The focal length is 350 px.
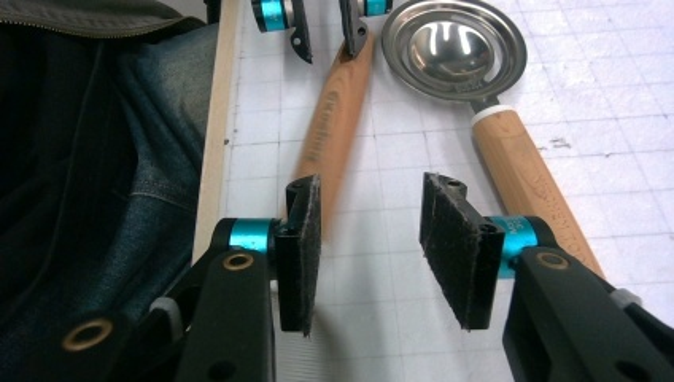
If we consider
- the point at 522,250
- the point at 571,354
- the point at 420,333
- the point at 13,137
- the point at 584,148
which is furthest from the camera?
the point at 13,137

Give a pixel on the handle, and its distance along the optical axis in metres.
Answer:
(331,126), 0.154 metres

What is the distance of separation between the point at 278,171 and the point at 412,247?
0.071 meters

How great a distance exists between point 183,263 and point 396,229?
18.4cm

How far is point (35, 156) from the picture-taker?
8.29 inches

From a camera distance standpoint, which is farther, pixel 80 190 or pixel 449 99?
pixel 80 190

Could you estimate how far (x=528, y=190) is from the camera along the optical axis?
136 millimetres

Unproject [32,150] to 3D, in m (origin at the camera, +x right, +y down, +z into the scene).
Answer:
(-0.189, -0.025, 0.212)

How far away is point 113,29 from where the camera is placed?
0.307 meters

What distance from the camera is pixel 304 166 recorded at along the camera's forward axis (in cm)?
14.5

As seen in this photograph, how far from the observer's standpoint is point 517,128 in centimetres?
14.7

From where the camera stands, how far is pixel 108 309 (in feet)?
0.750

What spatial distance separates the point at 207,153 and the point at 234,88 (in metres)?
0.042

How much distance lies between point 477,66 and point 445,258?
0.127 meters

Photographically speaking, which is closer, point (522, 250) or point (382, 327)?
point (522, 250)

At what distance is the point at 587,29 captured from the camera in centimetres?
19.5

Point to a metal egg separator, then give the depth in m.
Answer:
(453, 43), 0.182 m

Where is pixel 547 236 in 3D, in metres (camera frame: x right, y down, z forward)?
(0.046, 0.010, 0.076)

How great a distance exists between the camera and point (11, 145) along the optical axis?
209mm
